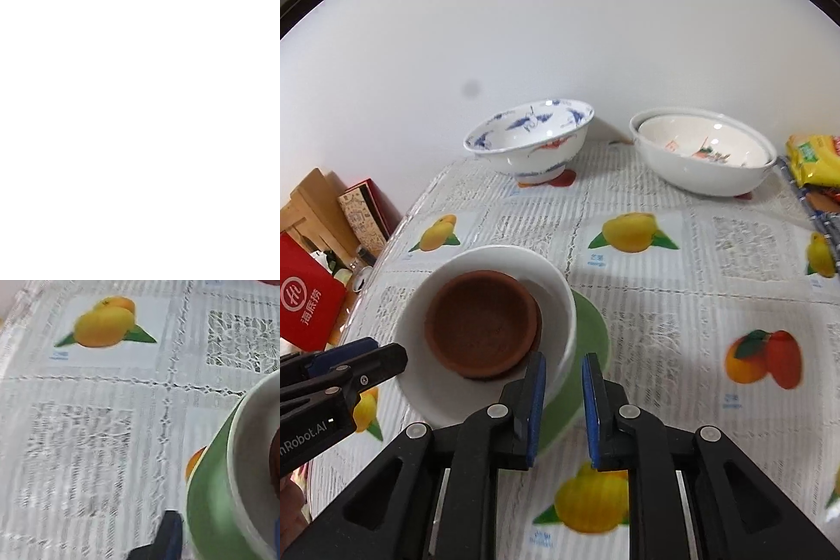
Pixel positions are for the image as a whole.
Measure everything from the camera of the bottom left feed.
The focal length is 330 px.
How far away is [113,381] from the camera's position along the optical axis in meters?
0.26

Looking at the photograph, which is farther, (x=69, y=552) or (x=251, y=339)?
(x=251, y=339)

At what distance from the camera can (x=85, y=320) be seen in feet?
0.97

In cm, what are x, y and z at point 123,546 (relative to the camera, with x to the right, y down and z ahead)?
(-1.3, 7.7, 19.5)

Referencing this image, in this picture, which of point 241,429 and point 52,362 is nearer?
point 241,429

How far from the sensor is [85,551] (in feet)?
0.64

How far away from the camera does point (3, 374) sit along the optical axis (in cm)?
27.4

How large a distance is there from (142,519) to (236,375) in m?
0.13

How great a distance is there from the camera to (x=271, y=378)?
0.16m

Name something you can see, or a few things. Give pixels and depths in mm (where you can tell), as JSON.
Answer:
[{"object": "table", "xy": [104, 408], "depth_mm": 246}, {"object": "green bowl", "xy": [228, 520]}]

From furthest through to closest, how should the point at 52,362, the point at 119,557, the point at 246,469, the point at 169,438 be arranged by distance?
the point at 52,362, the point at 169,438, the point at 119,557, the point at 246,469

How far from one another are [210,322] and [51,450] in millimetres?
174

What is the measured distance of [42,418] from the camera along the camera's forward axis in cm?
24.7

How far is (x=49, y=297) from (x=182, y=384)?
0.592 ft

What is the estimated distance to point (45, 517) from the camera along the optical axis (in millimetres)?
209

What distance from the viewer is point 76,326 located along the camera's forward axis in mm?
294

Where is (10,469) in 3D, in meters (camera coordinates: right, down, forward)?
(-0.097, 0.034, 0.228)

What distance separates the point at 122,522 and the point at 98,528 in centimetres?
1.6
